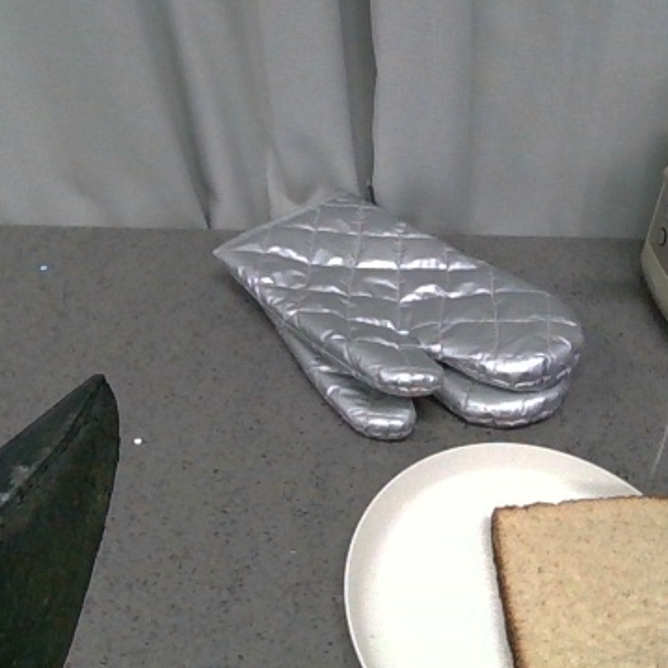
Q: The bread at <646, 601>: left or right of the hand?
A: Right.
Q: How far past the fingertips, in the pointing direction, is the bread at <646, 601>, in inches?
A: 6 in.
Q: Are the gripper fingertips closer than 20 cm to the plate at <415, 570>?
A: No.
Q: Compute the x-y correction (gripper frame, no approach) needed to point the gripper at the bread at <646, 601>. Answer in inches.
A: Right by 5 in and down by 10 in.
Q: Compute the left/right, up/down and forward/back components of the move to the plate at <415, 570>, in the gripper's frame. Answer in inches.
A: Right by 1 in, down by 11 in and forward by 7 in.
